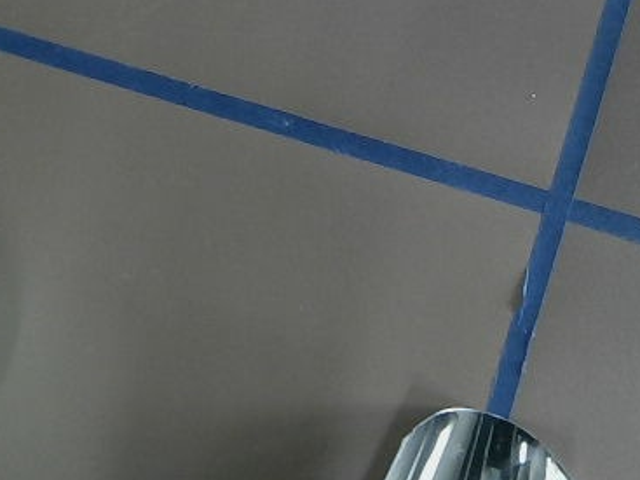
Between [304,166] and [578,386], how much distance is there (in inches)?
5.70

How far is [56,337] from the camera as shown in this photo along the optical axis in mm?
347

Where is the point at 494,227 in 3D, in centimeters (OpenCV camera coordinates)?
(7.3, -0.5, 33.2)

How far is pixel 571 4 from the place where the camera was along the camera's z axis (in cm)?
32.9

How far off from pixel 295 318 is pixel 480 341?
77 mm

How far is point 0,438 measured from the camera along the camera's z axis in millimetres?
349

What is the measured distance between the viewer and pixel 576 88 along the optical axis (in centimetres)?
32.9

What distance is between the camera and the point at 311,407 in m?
0.338

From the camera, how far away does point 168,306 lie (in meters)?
0.343

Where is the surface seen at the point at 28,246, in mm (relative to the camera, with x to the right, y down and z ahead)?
(-122, 3, 348)

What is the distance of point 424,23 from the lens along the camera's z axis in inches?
13.16

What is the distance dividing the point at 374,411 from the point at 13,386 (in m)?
0.150

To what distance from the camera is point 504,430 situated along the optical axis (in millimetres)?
326

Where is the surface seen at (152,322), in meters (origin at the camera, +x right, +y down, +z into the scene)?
(-0.069, 0.034, 0.343)

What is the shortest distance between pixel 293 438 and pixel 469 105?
15.6 cm

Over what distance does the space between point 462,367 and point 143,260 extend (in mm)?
140

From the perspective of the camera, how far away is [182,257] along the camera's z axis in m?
0.342

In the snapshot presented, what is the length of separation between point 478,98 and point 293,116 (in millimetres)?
78
